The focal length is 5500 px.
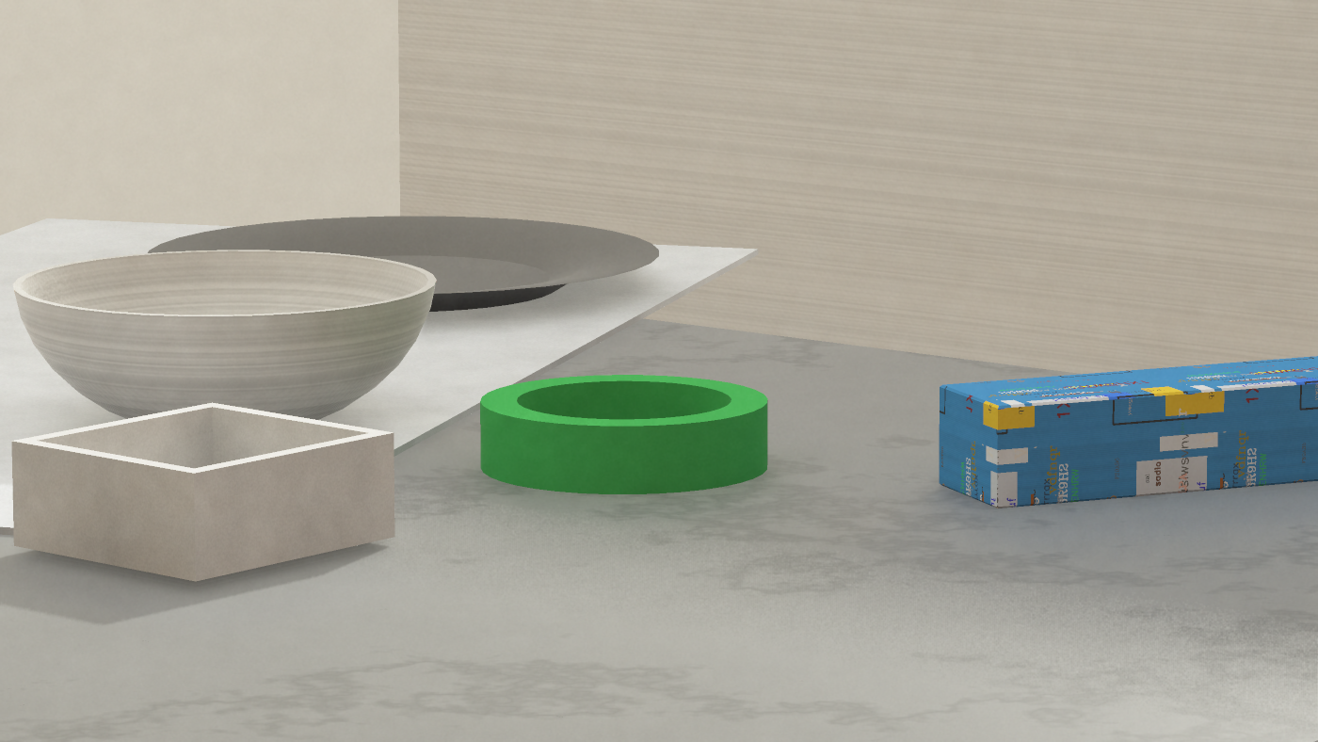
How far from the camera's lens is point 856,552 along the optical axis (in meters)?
1.803

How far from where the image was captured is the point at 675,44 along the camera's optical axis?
8.476 ft

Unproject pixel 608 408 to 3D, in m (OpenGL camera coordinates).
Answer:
(-0.018, -0.013, -1.982)

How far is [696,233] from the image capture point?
2592 mm

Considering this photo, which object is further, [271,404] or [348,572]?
[271,404]

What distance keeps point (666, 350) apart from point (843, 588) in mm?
450

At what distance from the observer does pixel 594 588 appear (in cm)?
174.9

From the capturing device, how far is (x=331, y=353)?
1.966 m

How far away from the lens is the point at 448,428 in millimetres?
2020

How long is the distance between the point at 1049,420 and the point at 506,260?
0.539 metres

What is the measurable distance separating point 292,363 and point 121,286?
143 mm

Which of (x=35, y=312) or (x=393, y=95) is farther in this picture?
(x=393, y=95)

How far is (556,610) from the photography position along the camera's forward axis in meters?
1.716

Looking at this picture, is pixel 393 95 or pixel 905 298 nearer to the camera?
pixel 905 298

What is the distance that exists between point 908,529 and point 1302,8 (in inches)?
23.81

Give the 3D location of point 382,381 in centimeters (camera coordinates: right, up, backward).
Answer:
(-10.6, -0.4, -210.3)

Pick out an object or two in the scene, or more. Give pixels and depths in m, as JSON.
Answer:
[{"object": "bowl", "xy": [226, 347], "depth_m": 1.949}, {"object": "tray", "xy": [209, 508], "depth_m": 1.748}]

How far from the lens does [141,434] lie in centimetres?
183.2
